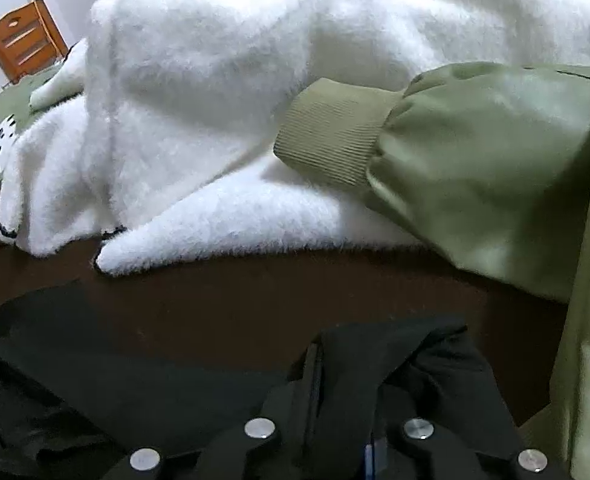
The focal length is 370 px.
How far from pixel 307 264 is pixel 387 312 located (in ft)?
0.185

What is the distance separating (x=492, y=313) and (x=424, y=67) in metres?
0.149

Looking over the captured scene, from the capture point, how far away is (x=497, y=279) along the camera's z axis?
168 mm

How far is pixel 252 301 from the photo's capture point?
0.692ft

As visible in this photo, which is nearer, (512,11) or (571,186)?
(571,186)

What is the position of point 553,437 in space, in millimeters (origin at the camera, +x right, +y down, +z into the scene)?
(95, 74, 99)

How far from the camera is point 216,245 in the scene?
0.234m

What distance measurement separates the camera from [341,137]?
19.1 centimetres

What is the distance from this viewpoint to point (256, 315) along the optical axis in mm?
204

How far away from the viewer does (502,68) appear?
15.5cm

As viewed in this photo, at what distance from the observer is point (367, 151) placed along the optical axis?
18.2 cm

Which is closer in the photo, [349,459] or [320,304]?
[349,459]

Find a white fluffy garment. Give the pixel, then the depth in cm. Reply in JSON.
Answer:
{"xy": [309, 70], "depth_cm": 21.1}

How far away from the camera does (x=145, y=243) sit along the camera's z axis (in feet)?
0.809

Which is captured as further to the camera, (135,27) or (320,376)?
(135,27)

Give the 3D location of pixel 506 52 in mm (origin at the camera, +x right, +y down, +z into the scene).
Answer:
(130, -123, 187)

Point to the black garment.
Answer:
(98, 391)

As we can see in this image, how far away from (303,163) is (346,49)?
0.078 m

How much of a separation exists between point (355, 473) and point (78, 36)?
2066 millimetres
